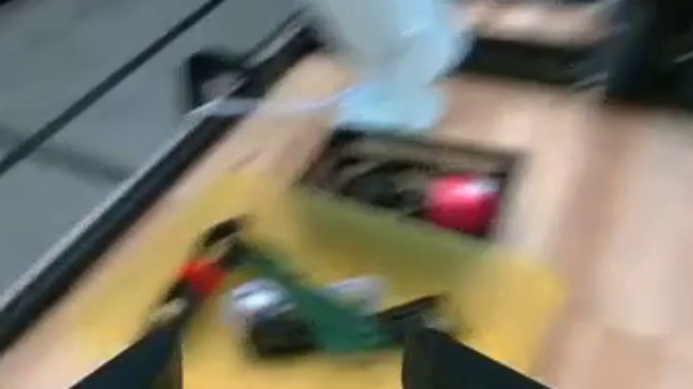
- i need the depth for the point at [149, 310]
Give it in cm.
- 43.3cm
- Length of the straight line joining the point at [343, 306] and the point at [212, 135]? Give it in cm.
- 28.4cm
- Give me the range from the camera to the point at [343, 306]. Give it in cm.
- 44.6cm
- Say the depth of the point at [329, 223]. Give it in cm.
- 48.7cm
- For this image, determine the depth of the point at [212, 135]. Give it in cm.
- 65.8cm
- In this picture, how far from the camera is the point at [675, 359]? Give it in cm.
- 45.4cm
